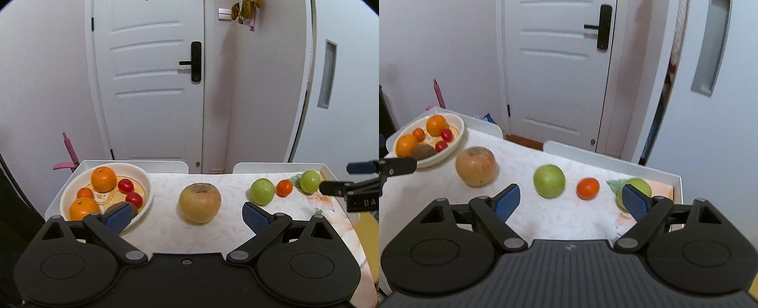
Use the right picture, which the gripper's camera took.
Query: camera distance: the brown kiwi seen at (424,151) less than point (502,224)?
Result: no
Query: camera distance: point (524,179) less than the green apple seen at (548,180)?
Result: no
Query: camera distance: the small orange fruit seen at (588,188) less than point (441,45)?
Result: yes
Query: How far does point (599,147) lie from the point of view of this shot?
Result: Roughly 145.2 centimetres from the viewpoint.
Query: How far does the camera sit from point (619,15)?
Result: It's 82.9 centimetres away.
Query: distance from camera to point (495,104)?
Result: Its depth is about 144.1 centimetres.
